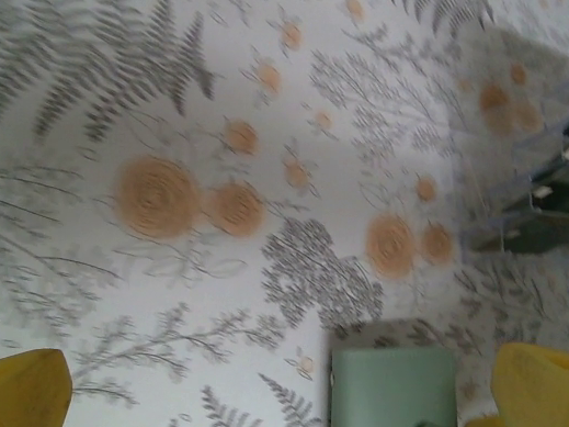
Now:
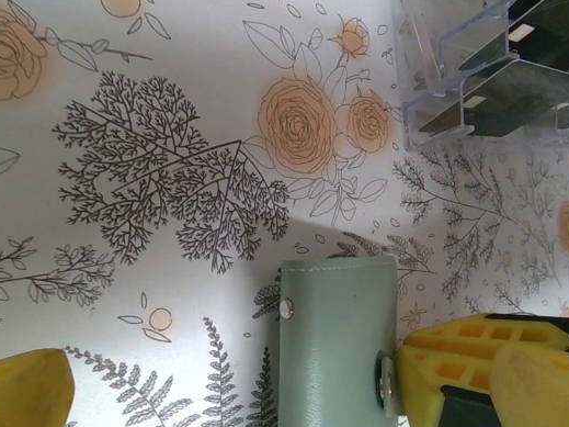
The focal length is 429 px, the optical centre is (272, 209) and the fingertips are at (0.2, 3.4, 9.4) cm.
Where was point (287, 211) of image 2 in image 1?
[382, 303]
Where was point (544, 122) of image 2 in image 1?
out of view
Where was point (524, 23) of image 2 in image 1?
[545, 185]
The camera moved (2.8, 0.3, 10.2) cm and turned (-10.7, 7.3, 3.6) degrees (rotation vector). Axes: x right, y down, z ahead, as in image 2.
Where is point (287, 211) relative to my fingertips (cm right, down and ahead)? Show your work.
Match in image 1: (382, 303)
Lens distortion: small
Without the rotation = (382, 303) rotated by (10.7, -7.3, -3.6) degrees = (326, 215)
Disparity in x = 326 − 287 = 39 px
Pixels from centre = 326 − 272 = 54 px
Depth = (focal length × move right − pixels from centre × move ahead) ÷ disparity = (429 × 2.8 − 54 × 10.2) ÷ 39 = (1201.2 − 550.8) ÷ 39 = 650.4 ÷ 39 = 16.7 cm
Right of the camera = (x − centre x) × depth ÷ focal length = (287 − 272) × 16.7 ÷ 429 = 0.6 cm
Down from the camera = (y − centre y) × depth ÷ focal length = (211 − 209) × 16.7 ÷ 429 = 0.1 cm
Offset = (right, down, depth) − fingertips = (0.6, 0.1, 16.7) − (0.2, 3.4, 9.4) = (0.4, -3.3, 7.3) cm
Between the fingers? no
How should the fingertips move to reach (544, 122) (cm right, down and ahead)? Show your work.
Match in image 1: out of view, so can't triangulate
Depth by eye ≈ 25.6 cm
Right of the camera ≈ 16.5 cm
Down from the camera ≈ -5.3 cm
Offset = (right, down, depth) − fingertips = (16.5, -5.3, 25.6) − (0.2, 3.4, 9.4) = (16.3, -8.7, 16.2) cm
Between the fingers? no
